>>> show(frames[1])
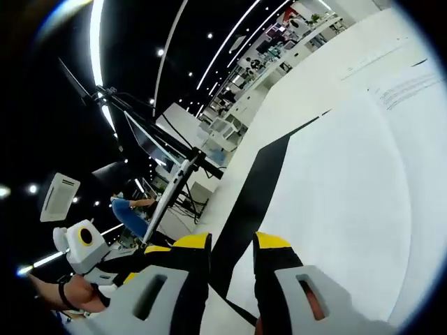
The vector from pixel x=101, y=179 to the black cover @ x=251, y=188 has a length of 1.554 m.
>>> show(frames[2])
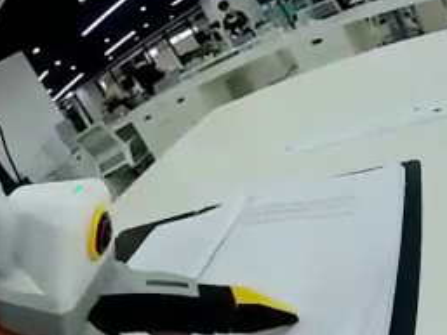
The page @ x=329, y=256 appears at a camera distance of 0.271 m.
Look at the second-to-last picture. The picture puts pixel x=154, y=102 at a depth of 3.369 m.
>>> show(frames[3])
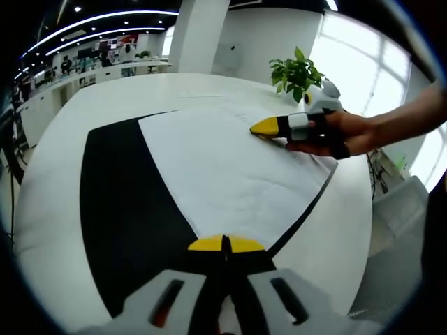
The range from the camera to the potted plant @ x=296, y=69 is 0.674 m.
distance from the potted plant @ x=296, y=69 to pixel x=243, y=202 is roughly 0.922 m
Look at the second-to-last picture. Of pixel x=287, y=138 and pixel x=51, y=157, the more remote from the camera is pixel x=51, y=157.
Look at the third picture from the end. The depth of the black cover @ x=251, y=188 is 0.287 m.
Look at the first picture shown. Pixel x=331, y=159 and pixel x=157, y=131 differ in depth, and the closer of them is pixel x=331, y=159.
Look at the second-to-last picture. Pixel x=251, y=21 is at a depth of 5.408 m.
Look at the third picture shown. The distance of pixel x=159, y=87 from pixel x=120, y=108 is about 0.243 m.
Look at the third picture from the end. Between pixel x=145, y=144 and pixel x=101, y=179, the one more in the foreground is pixel x=145, y=144.
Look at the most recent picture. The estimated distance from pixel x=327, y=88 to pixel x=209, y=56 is 2.974 m.
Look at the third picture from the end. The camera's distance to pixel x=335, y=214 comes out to 0.105 m.
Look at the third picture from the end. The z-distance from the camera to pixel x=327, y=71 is 0.274 m.
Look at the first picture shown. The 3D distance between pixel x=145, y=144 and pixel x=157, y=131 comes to 0.071 m.
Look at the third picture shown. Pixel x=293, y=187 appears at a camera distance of 0.185 m.
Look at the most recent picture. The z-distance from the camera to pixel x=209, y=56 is 2.285 m.
